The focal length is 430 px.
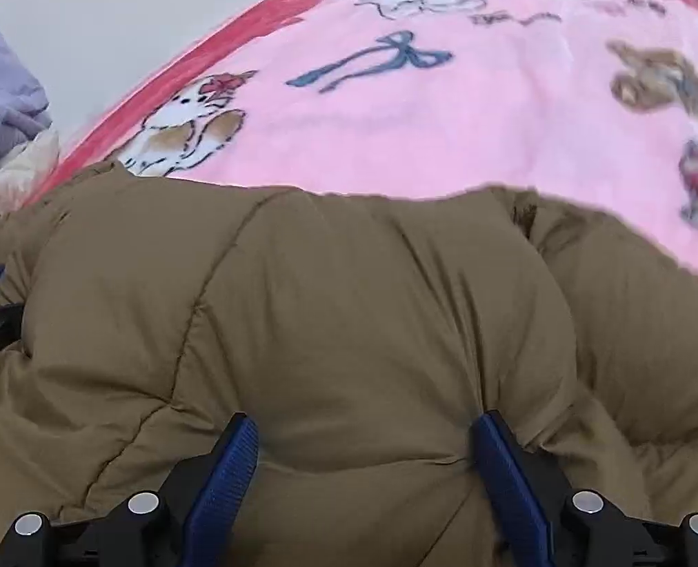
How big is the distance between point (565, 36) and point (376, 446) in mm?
582

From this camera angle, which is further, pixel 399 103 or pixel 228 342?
pixel 399 103

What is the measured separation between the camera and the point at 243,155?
14.02 inches

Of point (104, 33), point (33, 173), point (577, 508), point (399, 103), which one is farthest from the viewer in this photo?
point (104, 33)

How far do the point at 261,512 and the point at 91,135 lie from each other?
1.975 ft

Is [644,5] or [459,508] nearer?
[459,508]

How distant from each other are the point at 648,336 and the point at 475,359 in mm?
69

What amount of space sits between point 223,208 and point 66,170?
46.0 centimetres

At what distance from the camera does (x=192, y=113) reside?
439 mm

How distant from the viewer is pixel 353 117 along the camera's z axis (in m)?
0.359

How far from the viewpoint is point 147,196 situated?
14.8cm

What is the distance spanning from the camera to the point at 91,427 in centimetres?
10.2

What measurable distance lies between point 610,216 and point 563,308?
0.234 feet

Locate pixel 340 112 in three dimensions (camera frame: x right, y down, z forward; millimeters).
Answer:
(-9, -158, 369)

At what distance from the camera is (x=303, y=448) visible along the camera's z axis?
0.100 meters

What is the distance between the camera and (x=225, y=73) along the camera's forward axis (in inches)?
19.69

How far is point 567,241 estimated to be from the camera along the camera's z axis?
14.6cm

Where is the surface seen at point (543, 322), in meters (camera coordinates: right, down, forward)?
(0.054, 0.010, 0.110)

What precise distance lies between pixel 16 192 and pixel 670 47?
2.887ft

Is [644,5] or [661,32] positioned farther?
[644,5]

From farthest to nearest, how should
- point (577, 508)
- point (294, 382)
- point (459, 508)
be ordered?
1. point (294, 382)
2. point (459, 508)
3. point (577, 508)

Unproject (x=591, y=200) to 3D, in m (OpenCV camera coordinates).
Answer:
(0.161, -0.059, 0.249)

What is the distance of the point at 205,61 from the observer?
0.562 metres
